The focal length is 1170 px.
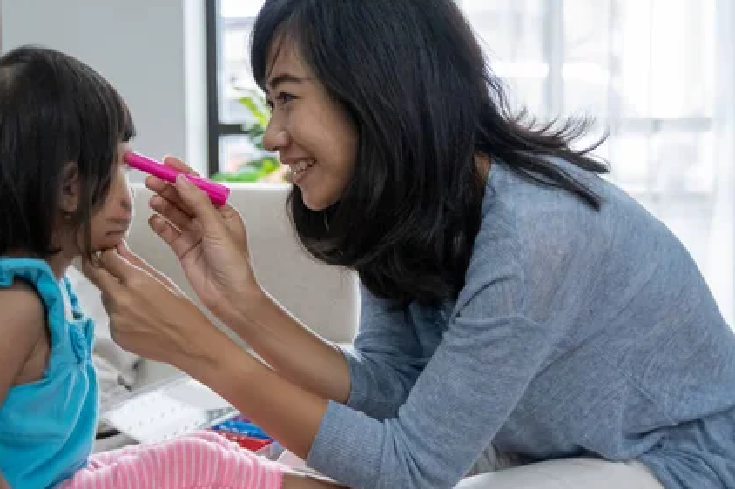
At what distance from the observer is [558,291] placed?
1.20 metres

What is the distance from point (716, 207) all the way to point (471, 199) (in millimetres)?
1999

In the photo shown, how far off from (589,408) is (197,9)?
7.60ft

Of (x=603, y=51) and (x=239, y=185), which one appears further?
(x=603, y=51)

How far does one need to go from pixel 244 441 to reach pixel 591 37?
1.88m

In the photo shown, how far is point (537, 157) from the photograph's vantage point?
130 centimetres

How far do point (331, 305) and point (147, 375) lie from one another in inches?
15.6

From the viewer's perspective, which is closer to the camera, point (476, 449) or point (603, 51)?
point (476, 449)

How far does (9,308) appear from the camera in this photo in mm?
1103

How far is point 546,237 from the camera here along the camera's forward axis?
1.19m

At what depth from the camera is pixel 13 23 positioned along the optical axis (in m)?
3.07

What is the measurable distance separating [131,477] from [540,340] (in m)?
0.45

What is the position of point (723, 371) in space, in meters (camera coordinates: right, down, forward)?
(0.40, 0.14, 1.31)

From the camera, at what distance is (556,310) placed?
3.95 feet

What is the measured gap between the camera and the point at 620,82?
10.1 feet

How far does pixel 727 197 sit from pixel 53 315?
92.1 inches

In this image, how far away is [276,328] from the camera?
4.56 feet

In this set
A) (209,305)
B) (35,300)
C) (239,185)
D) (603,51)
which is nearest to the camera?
(35,300)

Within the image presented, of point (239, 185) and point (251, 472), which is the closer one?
point (251, 472)

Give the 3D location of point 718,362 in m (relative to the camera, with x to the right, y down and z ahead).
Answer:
(0.39, 0.13, 1.31)

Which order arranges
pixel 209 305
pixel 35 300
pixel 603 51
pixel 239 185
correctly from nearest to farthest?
pixel 35 300 → pixel 209 305 → pixel 239 185 → pixel 603 51

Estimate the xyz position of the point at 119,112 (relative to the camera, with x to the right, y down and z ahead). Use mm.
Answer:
(-261, -139, 1228)

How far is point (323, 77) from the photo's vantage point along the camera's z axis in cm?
122
